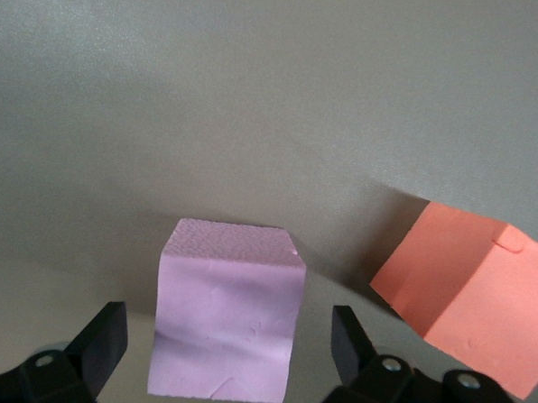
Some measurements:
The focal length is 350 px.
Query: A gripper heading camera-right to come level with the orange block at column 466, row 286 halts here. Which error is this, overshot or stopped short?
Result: Stopped short.
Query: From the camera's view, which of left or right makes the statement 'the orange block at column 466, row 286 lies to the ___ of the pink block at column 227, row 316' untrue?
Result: Left.
